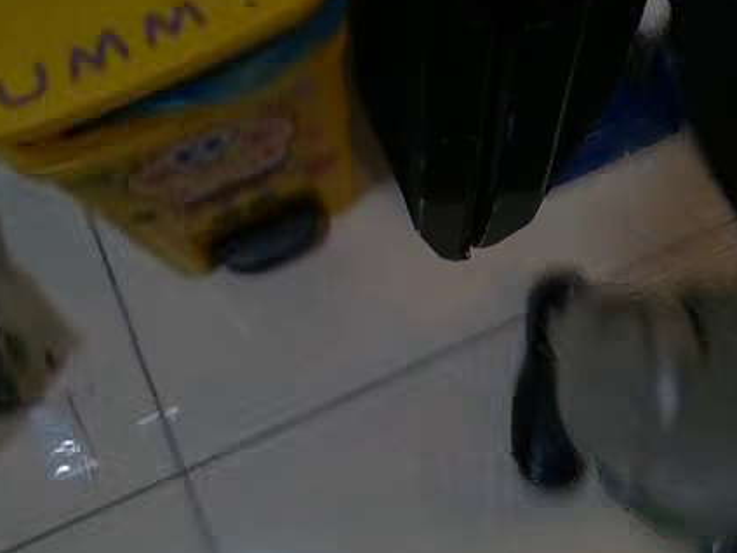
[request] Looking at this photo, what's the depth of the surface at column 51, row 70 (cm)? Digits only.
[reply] 29.5
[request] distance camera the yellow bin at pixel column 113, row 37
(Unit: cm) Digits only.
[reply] 29.9
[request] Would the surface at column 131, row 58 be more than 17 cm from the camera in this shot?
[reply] Yes
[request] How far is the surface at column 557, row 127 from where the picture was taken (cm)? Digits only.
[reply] 7.5
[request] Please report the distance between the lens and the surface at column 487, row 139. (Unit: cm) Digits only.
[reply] 7.6
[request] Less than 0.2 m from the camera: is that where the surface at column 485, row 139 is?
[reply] Yes
